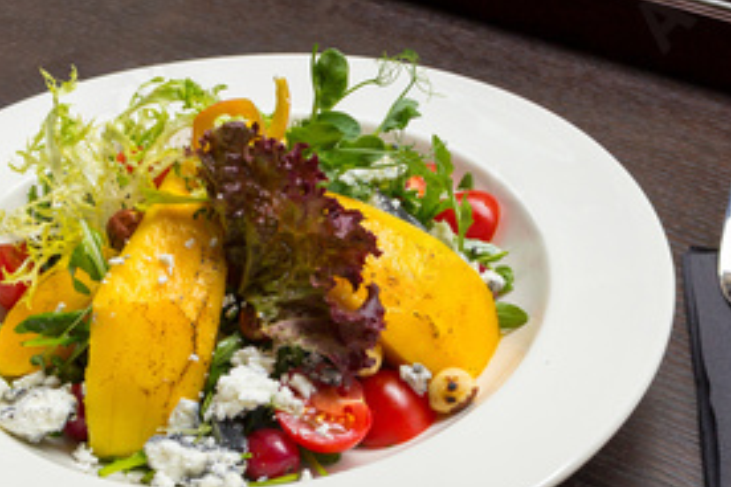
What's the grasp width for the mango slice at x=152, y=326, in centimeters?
approx. 4.2 centimeters
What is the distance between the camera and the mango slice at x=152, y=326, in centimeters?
approx. 42.5 centimeters
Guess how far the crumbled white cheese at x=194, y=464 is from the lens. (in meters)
approx. 0.406 meters
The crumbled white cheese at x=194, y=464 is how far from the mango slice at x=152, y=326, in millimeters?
approx. 51 millimeters
